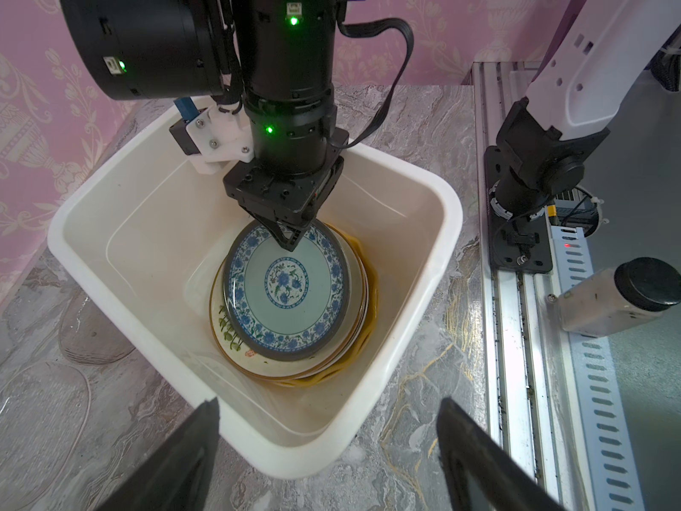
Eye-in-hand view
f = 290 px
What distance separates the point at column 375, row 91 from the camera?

Roughly 56.5 cm.

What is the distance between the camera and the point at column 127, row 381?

36.6 cm or so.

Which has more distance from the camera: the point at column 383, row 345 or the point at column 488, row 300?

The point at column 488, row 300, it's more distant.

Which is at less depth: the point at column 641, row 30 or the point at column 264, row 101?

Going with the point at column 264, row 101.

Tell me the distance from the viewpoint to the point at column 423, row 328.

Maybe 36.3 cm.

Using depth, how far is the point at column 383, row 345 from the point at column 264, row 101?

Around 15.9 cm.

